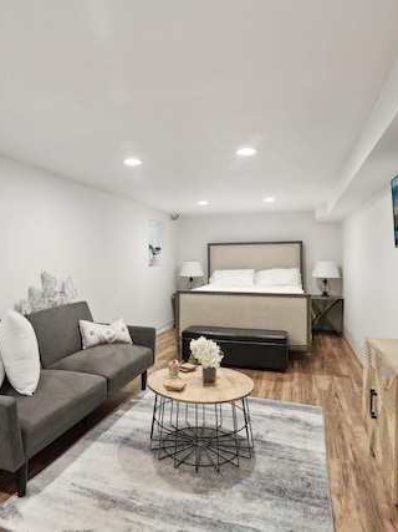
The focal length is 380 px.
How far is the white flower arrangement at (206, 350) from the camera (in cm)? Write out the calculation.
Edge pixels: (190, 354), (223, 354)
True size ≈ 23.2 cm
Apparent size = 223 - 190 = 33 px
Distance from the camera = focal length * true size / apparent size = 380 * 23.2 / 33 = 267.2 cm
